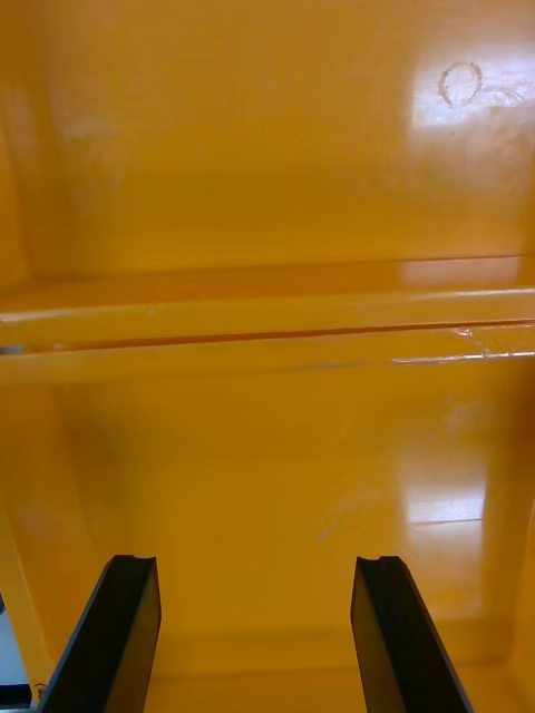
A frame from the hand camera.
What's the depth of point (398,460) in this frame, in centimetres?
roughly 28.1 cm
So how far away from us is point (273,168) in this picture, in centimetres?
roughly 22.5 cm
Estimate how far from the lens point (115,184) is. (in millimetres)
roughly 226 mm
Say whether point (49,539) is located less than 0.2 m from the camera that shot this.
nope
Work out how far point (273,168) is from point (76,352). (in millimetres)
roughly 133 mm
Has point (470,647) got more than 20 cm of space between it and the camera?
yep
